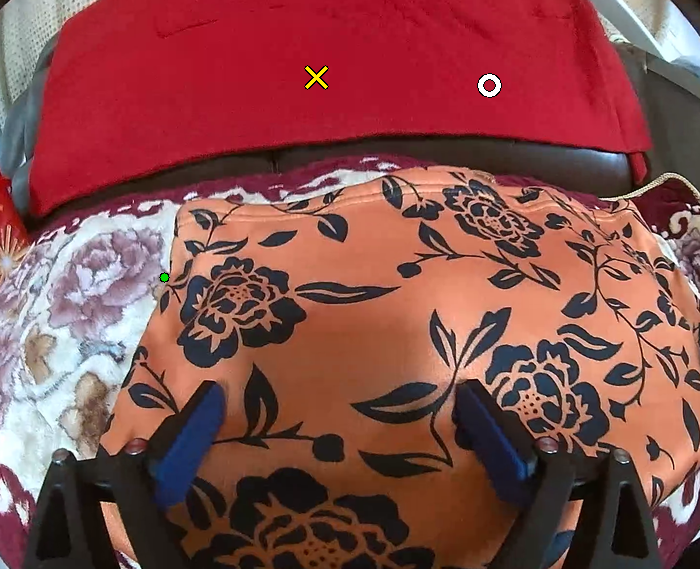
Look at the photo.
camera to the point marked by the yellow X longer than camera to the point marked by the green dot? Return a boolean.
true
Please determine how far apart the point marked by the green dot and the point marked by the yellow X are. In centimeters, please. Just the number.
28.8
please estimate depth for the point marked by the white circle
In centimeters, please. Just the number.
30.1
